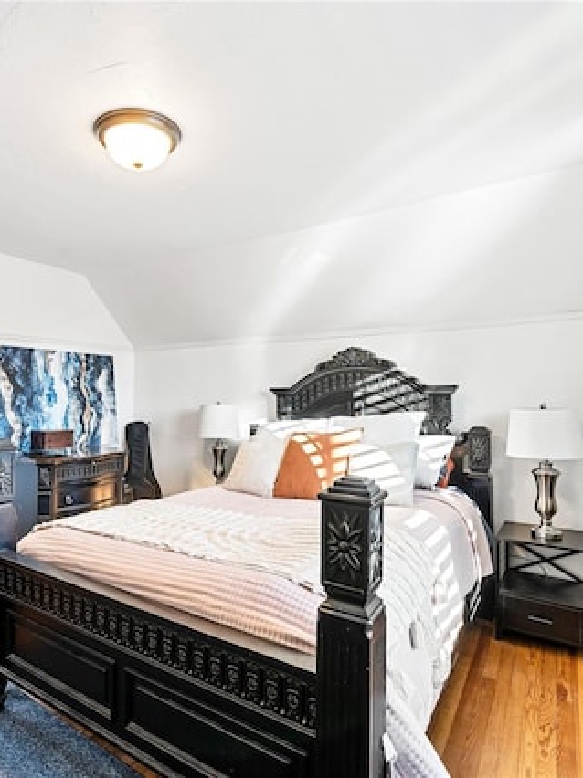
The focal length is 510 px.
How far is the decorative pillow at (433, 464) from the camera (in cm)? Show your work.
Edge pixels: (433, 434), (433, 487)
True size ≈ 31.1 cm
Size in pixels = 487 − 434 = 53 px
Depth = focal length × true size / size in pixels = 510 × 31.1 / 53 = 299.3 cm
